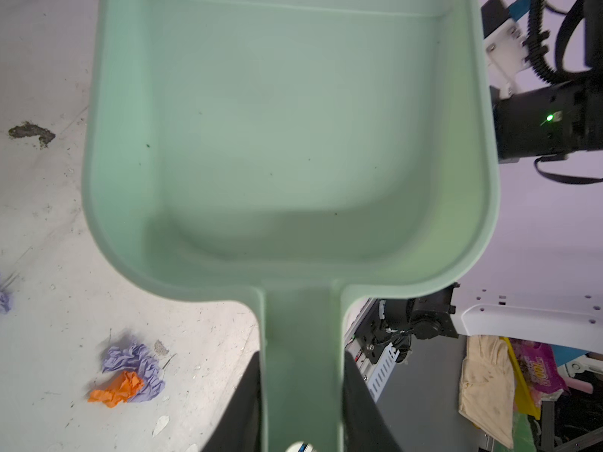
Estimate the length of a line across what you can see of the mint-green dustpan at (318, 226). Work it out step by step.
True size ~ 12.9 cm
Edge pixels: (88, 226), (494, 226)
Size in pixels = 494 - 88 = 406 px
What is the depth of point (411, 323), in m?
0.440
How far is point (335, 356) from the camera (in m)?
0.075
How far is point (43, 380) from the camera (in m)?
0.226
